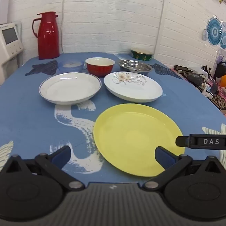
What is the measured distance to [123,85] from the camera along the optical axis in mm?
416

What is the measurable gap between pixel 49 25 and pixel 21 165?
77.3 centimetres

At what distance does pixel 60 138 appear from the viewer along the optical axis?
0.23m

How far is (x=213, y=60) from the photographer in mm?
1028

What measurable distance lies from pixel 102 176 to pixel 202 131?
0.943ft

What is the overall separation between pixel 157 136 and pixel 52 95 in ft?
0.94

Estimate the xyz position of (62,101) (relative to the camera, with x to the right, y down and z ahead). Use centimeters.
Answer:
(-11.3, -2.7, 27.5)

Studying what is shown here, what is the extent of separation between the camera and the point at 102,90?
0.39m

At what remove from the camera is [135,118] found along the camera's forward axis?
0.30 meters

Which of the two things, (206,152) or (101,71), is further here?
(101,71)

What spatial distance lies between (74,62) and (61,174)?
1.929 ft

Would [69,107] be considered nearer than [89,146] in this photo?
No

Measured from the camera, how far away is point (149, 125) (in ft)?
0.93

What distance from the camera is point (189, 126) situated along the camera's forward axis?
302mm

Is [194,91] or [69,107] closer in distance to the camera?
[69,107]

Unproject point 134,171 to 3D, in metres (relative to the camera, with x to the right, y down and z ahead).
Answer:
(0.033, 0.091, 0.186)

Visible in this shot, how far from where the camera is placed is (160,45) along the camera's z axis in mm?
857
